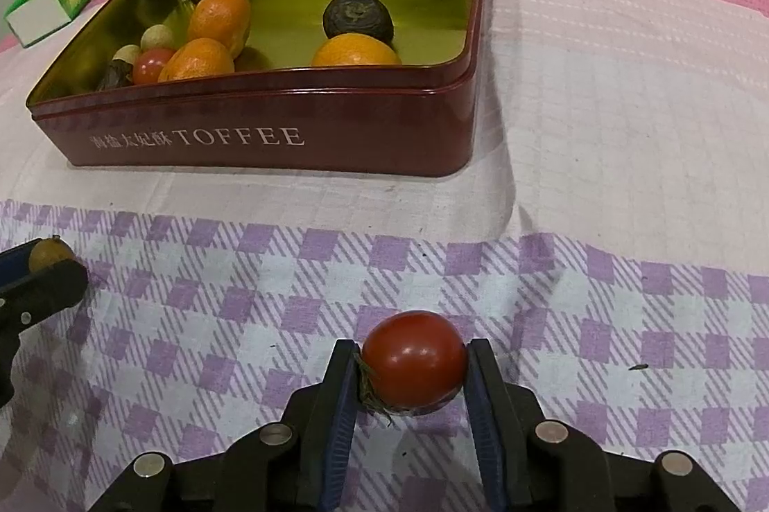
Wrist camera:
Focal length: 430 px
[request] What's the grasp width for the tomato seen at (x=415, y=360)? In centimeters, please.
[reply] 2.8 cm
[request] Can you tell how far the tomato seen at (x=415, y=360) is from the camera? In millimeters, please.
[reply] 107 mm
